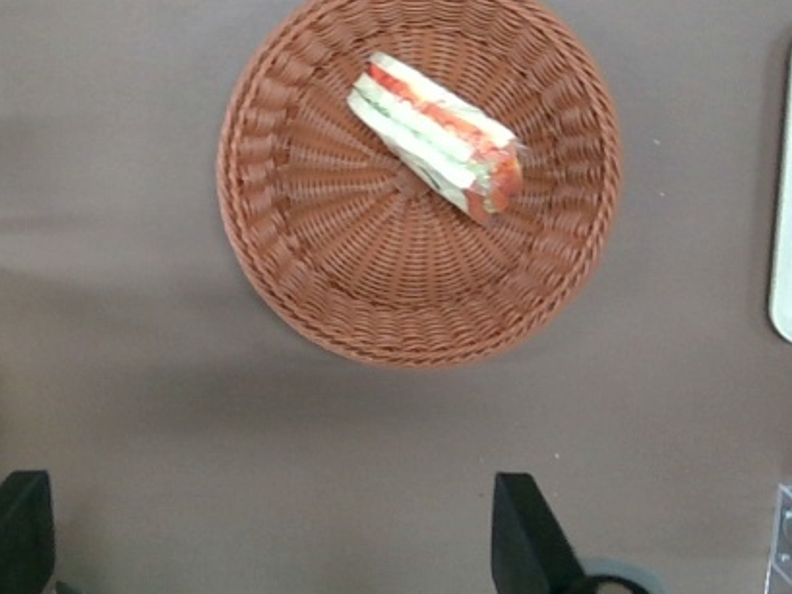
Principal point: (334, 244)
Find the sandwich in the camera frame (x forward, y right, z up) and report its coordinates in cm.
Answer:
(49.0, 6.8, 7.3)
